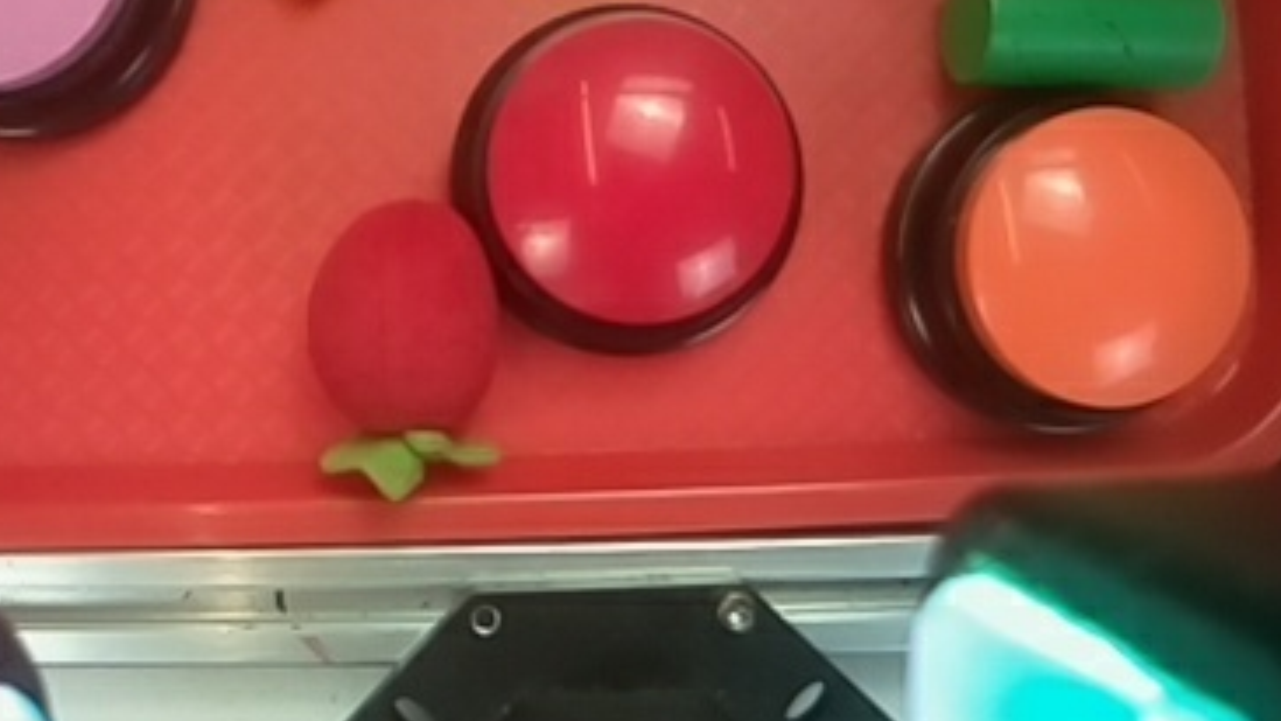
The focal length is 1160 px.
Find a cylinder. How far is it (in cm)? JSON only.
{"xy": [1072, 29], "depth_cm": 27.3}
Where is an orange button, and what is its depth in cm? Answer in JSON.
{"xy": [1104, 225], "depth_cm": 26.4}
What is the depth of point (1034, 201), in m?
0.27
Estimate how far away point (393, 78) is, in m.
0.30
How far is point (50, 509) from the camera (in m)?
0.28
